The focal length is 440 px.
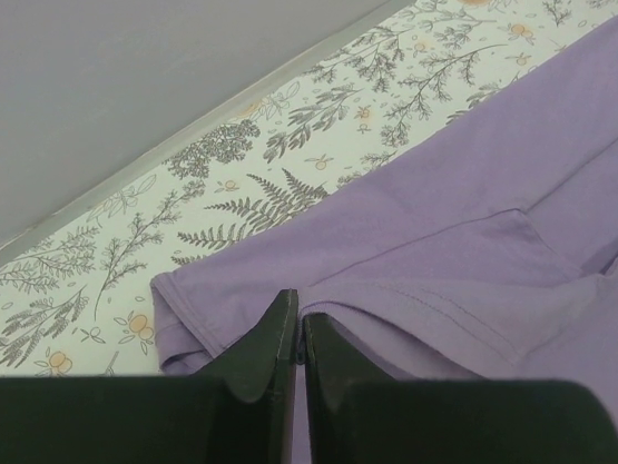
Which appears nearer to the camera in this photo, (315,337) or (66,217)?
(315,337)

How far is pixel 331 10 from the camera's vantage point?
42.7 centimetres

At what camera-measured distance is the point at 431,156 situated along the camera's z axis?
13.26 inches

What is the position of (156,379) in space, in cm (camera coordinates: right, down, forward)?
(-1.2, 1.1, 3.3)

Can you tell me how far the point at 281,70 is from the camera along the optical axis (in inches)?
16.27

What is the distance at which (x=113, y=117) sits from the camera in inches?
13.62

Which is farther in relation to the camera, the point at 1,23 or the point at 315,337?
the point at 1,23

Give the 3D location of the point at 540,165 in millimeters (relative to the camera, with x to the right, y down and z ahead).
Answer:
(175, -50, 333)

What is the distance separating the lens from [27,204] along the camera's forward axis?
345 millimetres

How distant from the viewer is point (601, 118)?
354mm

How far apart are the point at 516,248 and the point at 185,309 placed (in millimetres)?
227

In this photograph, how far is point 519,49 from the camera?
400 millimetres

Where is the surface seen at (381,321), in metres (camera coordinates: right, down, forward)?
(0.046, 0.056, 0.275)

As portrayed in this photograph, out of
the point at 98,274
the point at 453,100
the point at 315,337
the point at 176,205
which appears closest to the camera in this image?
the point at 315,337

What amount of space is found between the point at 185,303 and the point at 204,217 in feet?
0.255

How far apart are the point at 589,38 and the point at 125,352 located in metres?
0.461

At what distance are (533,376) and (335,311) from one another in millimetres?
129

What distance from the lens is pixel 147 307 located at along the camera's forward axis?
300 mm

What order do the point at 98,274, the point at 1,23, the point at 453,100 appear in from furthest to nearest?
the point at 453,100
the point at 98,274
the point at 1,23

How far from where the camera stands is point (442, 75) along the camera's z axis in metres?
0.389

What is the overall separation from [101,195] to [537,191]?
33.8cm

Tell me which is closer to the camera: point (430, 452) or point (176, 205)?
point (430, 452)

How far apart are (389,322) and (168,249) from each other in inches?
6.59
